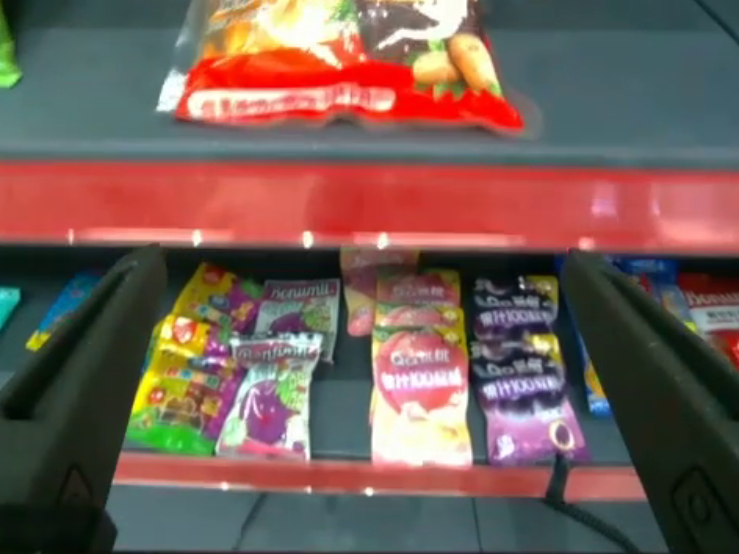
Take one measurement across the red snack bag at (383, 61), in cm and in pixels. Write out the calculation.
Real size: about 14.8 cm
Opposite edges: (196, 56), (493, 65)
Size in the image = sqrt((493 - 196)^2 + (65 - 56)^2) = 297 px
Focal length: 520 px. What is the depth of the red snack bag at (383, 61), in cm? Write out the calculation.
Distance from the camera = focal length * real size / size in the image = 520 * 14.8 / 297 = 25.9 cm
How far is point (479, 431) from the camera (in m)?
0.59
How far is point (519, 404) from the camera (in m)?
0.59
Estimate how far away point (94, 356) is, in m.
0.09
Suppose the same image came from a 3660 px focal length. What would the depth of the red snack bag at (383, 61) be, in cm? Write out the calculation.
Distance from the camera = focal length * real size / size in the image = 3660 * 14.8 / 297 = 182.4 cm
